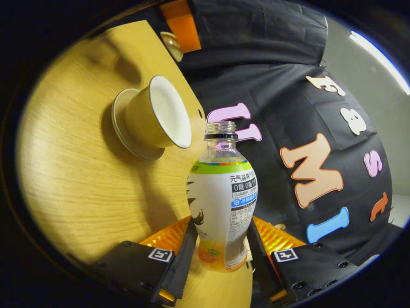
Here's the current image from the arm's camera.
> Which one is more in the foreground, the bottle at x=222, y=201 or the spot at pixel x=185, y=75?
bottle at x=222, y=201
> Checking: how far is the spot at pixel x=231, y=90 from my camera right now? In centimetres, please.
76.4
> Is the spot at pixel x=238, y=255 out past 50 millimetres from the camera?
Yes
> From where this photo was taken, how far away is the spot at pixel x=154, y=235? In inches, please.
3.5
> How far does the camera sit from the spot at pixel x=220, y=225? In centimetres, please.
8.6
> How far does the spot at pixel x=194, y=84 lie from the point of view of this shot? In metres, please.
0.818
